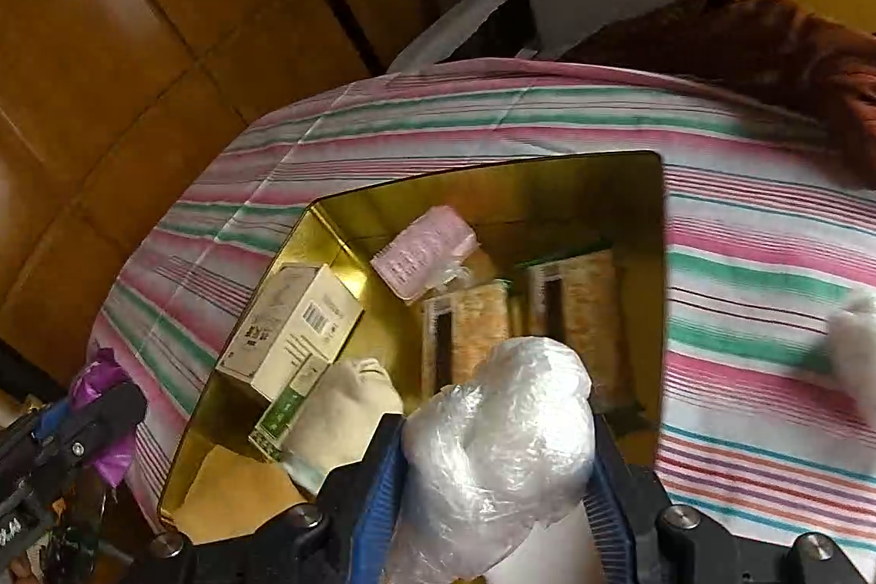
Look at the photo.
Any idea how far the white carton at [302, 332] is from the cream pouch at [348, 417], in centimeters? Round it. ~9 cm
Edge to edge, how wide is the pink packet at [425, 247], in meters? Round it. I'd say 0.07 m.
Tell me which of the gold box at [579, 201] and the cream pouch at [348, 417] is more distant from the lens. The farther one is the gold box.
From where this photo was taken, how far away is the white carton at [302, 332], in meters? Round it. Approximately 0.29 m.
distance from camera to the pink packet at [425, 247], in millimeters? That's 306 mm.
